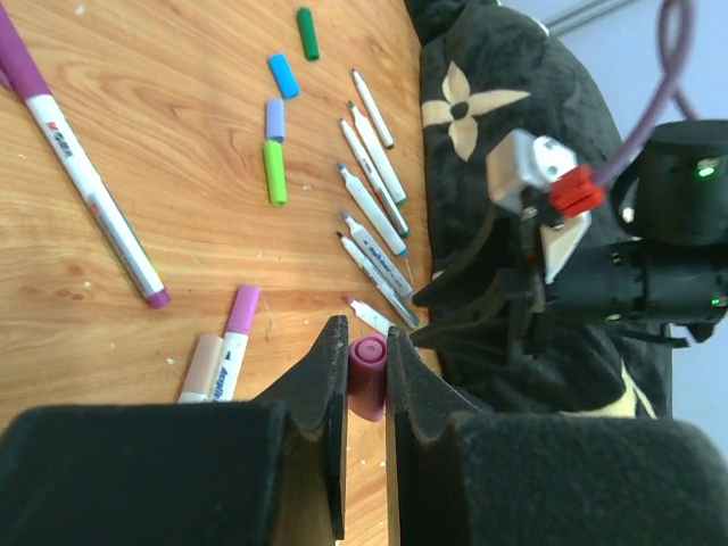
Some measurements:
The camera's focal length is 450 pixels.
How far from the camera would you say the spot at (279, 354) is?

Roughly 10.8 inches from the viewpoint.

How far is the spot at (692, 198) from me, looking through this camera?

About 9.4 inches from the camera.

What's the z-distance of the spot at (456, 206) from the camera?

It's 19.8 inches away.

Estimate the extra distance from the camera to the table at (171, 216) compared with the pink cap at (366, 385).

The table at (171, 216) is farther by 4.3 inches.

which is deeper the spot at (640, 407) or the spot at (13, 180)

The spot at (640, 407) lies farther out.

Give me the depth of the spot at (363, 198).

The spot at (363, 198) sits about 15.1 inches away.

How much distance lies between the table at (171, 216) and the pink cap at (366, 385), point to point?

Approximately 6.4 inches.

